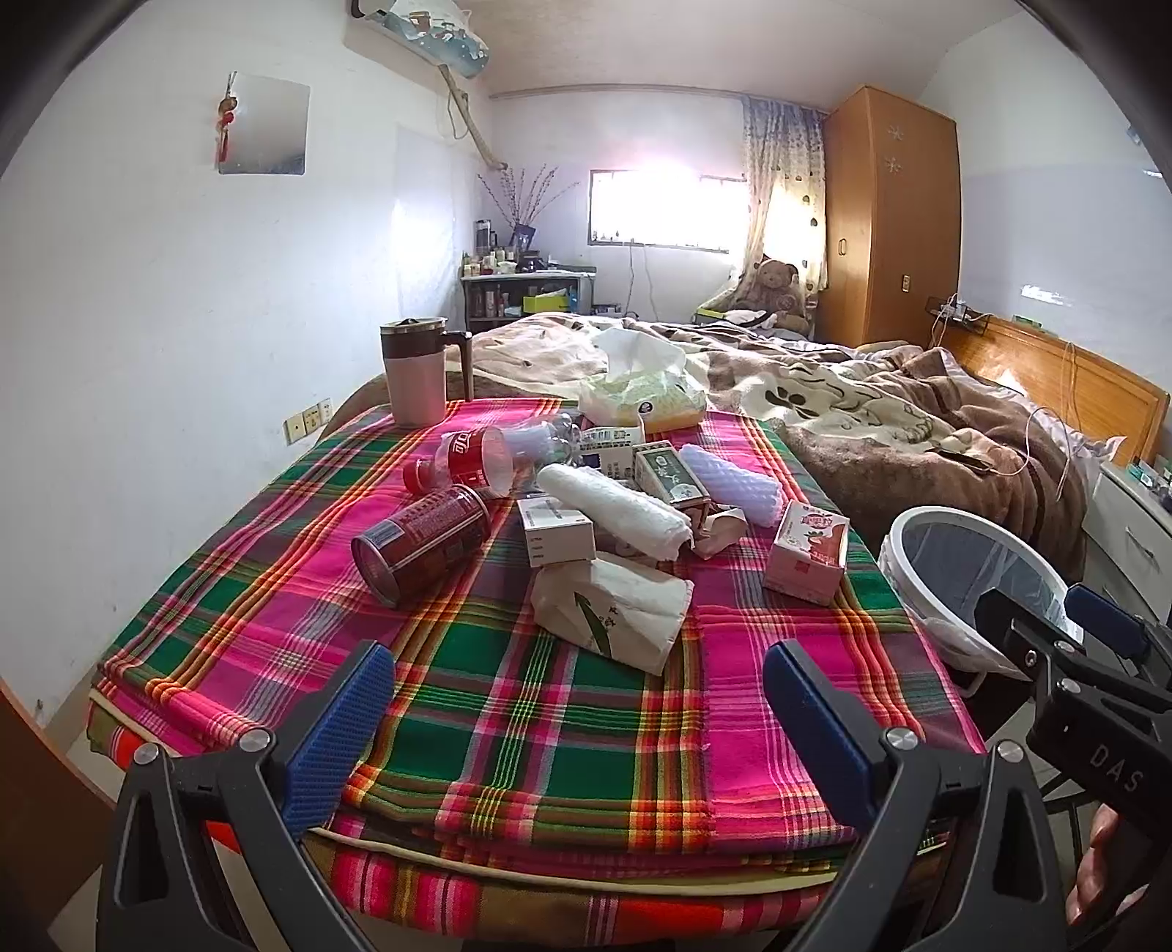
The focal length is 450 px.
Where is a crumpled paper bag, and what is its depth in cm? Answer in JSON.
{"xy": [612, 608], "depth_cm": 23.0}
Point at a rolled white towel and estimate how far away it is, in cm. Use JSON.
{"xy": [616, 505], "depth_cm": 26.0}
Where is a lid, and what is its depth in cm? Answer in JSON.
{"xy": [413, 326], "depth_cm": 48.2}
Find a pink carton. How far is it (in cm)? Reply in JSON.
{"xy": [806, 549], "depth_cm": 26.6}
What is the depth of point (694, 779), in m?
0.17
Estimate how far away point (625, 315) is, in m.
2.63
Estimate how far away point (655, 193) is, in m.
2.23
